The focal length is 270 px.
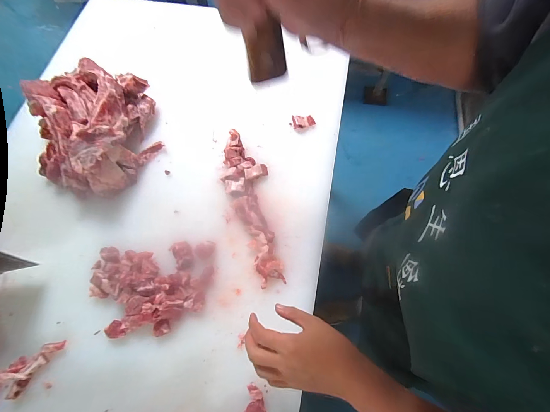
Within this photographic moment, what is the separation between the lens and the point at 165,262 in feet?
1.694

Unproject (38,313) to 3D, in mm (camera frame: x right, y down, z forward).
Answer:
(-431, 196, 490)

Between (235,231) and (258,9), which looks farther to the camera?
(235,231)

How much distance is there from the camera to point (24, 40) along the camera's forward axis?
1.657 meters

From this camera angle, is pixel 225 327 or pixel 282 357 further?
pixel 225 327

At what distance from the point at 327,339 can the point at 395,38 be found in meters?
0.348

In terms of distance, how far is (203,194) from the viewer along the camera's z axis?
0.567 meters

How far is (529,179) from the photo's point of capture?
16.1 centimetres

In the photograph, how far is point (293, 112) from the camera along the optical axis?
618 millimetres

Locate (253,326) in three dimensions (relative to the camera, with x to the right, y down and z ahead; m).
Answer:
(-0.030, 0.169, 0.377)

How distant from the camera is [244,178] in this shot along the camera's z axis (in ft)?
1.831

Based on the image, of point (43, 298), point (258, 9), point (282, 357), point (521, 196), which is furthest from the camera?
point (43, 298)

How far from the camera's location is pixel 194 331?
47.6cm

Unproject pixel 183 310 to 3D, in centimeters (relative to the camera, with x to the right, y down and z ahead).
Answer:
(-16.4, 18.7, 47.9)

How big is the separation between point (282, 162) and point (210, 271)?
0.277 m

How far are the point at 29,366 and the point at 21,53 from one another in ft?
6.698

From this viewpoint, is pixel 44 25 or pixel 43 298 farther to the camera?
pixel 44 25

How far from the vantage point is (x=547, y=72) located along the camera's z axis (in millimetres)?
185

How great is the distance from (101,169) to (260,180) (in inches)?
12.20

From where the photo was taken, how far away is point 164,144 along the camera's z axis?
60.7cm

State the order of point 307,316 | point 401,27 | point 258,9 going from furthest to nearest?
point 307,316 > point 401,27 > point 258,9

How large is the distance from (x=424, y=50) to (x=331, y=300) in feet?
3.545

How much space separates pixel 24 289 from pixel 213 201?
384mm
